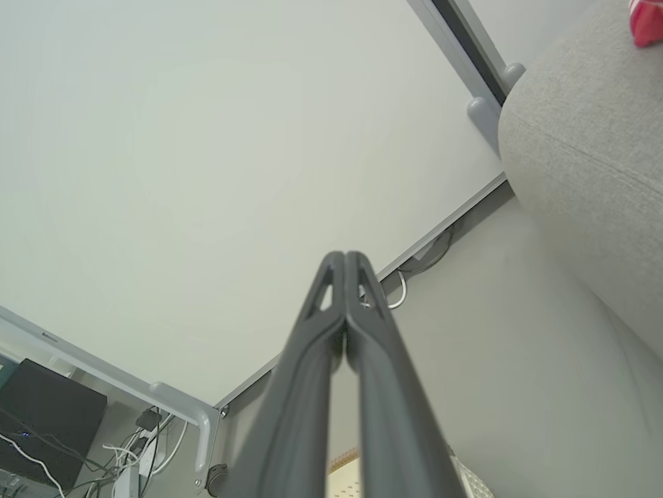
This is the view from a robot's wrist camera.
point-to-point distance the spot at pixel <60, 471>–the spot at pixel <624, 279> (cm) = 195.5
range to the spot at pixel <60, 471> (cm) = 145.5
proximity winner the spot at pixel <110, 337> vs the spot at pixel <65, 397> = spot at pixel <110, 337>
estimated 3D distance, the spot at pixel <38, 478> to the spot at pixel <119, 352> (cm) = 101.1
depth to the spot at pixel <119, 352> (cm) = 85.3
